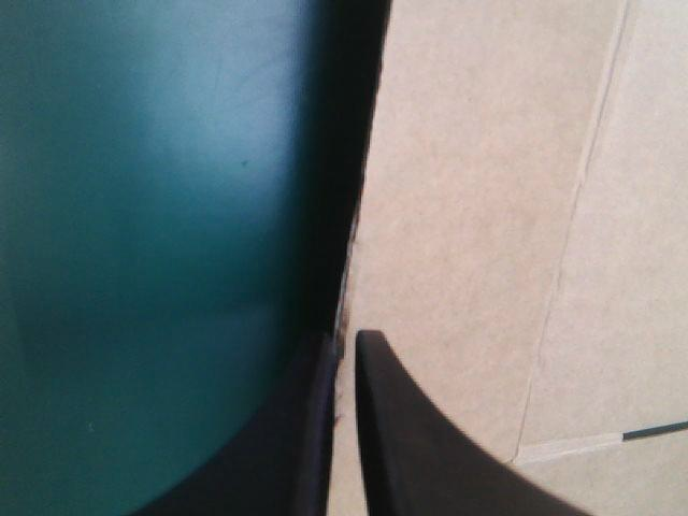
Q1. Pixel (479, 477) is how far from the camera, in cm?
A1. 6.5 centimeters

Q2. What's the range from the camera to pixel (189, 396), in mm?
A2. 156 millimeters

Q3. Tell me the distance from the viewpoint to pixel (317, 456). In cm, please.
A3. 7.6 centimeters

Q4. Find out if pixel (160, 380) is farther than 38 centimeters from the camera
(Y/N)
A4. N

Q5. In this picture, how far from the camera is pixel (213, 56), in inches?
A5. 5.2 inches

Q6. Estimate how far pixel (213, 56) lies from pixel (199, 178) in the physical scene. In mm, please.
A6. 31 millimeters

